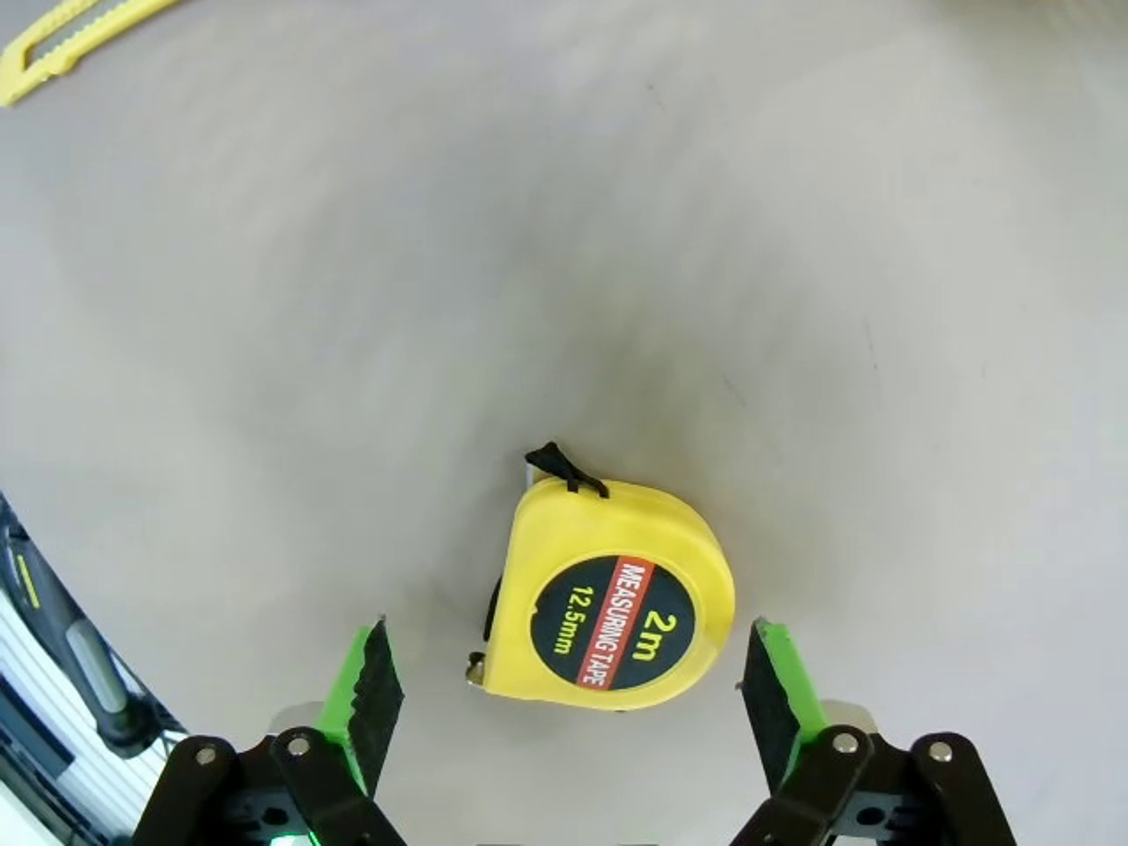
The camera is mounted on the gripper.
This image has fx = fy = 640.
Planning a pinch grasp on the tape measure: how wide is it? [centimeters]
Answer:
5.6 cm.
